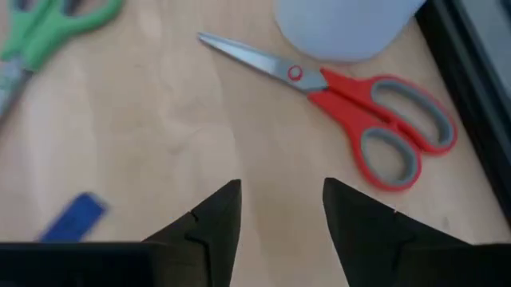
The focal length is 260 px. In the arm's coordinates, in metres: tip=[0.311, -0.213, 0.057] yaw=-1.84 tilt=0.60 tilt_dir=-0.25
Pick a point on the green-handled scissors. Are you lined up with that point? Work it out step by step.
Green-handled scissors: at (45, 23)
Where the gripper would land, going straight down: (273, 195)
Gap right in the image: about -0.168 m
Gap up in the image: about 0.124 m
Image right, in the arm's axes = (cos(yaw), sin(yaw)) = (cos(-1.84), sin(-1.84)) = (-0.266, -0.964)
Image up, in the arm's axes = (-sin(yaw), cos(yaw)) = (0.964, -0.266)
Move = gap right * image right + gap up * image up = -0.168 * (-0.266, -0.964) + 0.124 * (0.964, -0.266) = (0.164, 0.129) m
New position = tip + move = (0.311, -0.213) + (0.164, 0.129) = (0.475, -0.084) m
Length of the move = sqrt(0.164^2 + 0.129^2) = 0.209 m
Lined up (within 0.02 m)? 0.209 >= 0.02, so no
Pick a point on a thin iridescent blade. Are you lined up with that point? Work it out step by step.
Thin iridescent blade: at (306, 79)
Where the gripper would land, going straight down: (273, 195)
Gap right in the image: about 0.024 m
Gap up in the image: about 0.081 m
Image right, in the arm's axes = (cos(yaw), sin(yaw)) = (cos(-1.84), sin(-1.84)) = (-0.266, -0.964)
Image up, in the arm's axes = (-sin(yaw), cos(yaw)) = (0.964, -0.266)
Move = gap right * image right + gap up * image up = 0.024 * (-0.266, -0.964) + 0.081 * (0.964, -0.266) = (0.072, -0.045) m
New position = tip + move = (0.311, -0.213) + (0.072, -0.045) = (0.383, -0.258) m
Length of the move = sqrt(0.072^2 + (-0.045)^2) = 0.085 m
Lined up (within 0.02 m)? 0.085 >= 0.02, so no
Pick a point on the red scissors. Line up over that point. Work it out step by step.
Red scissors: at (343, 95)
Where the gripper would land, going straight down: (273, 195)
Gap right in the image: about 0.049 m
Gap up in the image: about 0.070 m
Image right, in the arm's axes = (cos(yaw), sin(yaw)) = (cos(-1.84), sin(-1.84)) = (-0.266, -0.964)
Image up, in the arm's axes = (-sin(yaw), cos(yaw)) = (0.964, -0.266)
Move = gap right * image right + gap up * image up = 0.049 * (-0.266, -0.964) + 0.070 * (0.964, -0.266) = (0.054, -0.066) m
New position = tip + move = (0.311, -0.213) + (0.054, -0.066) = (0.365, -0.279) m
Length of the move = sqrt(0.054^2 + (-0.066)^2) = 0.085 m
Lined up to begin with (within 0.02 m)? 0.085 >= 0.02, so no
